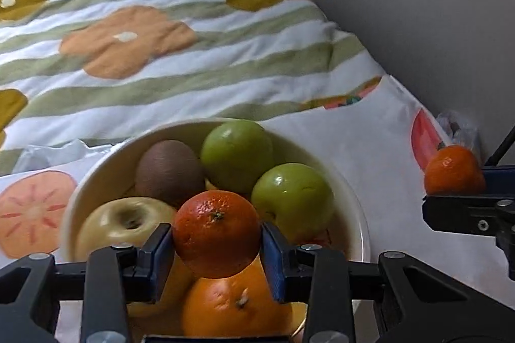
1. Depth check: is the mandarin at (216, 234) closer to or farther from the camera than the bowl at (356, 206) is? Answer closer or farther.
Closer
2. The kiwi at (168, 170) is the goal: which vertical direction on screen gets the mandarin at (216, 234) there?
Up
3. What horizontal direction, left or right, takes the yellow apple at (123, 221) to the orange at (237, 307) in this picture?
Right
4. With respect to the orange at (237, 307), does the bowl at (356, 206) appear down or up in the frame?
Up
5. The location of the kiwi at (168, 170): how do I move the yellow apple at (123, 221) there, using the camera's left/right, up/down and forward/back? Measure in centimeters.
Right by 1.9 cm, up by 2.5 cm, forward by 5.7 cm
